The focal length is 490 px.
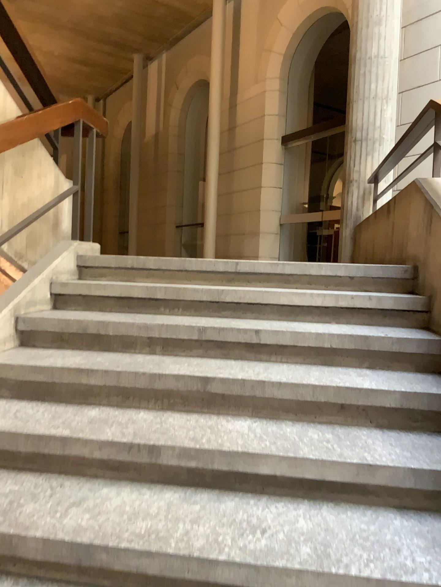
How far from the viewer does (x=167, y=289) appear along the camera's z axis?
2.57 m

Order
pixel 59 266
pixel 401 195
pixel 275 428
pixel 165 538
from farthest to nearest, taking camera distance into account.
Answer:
pixel 401 195, pixel 59 266, pixel 275 428, pixel 165 538

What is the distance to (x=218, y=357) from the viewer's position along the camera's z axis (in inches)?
83.9

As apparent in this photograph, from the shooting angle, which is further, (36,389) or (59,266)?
(59,266)

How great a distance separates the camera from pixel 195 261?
2.89 m

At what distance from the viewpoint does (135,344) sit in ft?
7.41

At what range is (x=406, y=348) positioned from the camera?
2.10 meters

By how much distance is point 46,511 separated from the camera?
1405 mm

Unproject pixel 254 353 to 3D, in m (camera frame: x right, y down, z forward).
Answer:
(0.16, 0.29, 2.17)

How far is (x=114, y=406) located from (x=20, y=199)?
1386 millimetres

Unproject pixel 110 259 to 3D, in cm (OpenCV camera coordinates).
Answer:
(-65, -17, 290)

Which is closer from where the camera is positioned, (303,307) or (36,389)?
(36,389)

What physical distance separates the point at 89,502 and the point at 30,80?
7.61ft

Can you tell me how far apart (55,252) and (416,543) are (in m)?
2.35

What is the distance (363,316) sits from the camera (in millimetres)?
2389

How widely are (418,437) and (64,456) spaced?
122 cm

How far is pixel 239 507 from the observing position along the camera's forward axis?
1.48m

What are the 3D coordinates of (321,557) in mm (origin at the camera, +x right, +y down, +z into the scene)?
(259, 688, 1247)

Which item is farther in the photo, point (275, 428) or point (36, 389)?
point (36, 389)

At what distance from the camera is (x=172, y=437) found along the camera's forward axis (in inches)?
65.2

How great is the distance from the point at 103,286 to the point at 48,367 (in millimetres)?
710

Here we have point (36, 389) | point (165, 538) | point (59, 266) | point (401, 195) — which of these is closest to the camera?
point (165, 538)

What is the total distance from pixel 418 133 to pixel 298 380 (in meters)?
2.33
